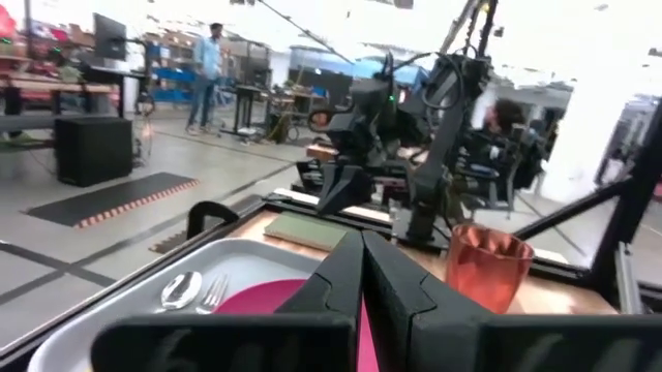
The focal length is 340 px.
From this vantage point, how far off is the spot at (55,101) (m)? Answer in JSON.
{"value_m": 3.381}

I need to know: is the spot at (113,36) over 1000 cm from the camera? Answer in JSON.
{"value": false}

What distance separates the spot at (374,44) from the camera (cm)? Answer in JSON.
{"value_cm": 503.6}

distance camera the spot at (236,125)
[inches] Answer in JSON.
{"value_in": 228.8}

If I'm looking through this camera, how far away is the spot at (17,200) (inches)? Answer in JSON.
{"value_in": 98.4}

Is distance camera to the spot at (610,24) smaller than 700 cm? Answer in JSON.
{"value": true}

